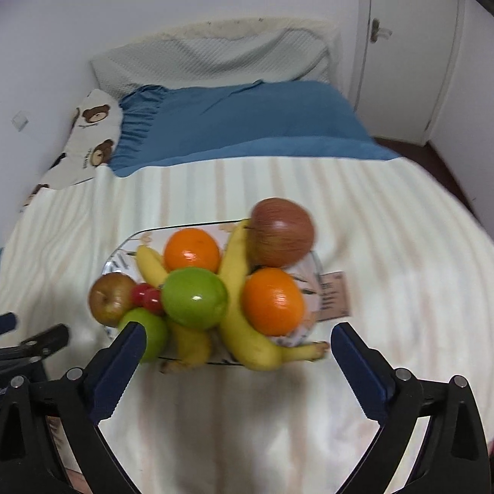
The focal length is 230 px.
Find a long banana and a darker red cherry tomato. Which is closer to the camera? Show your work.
Long banana: pixel (250, 347), depth ≈ 18.4 cm
Darker red cherry tomato: pixel (151, 302), depth ≈ 20.4 cm
Comparison: 18.4 < 20.4
Closer: long banana
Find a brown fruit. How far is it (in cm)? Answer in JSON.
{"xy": [111, 290], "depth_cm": 21.7}
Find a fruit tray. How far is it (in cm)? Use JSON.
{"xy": [306, 273], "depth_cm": 21.7}
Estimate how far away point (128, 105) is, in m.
1.083
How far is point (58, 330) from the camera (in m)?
0.126
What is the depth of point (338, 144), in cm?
32.5
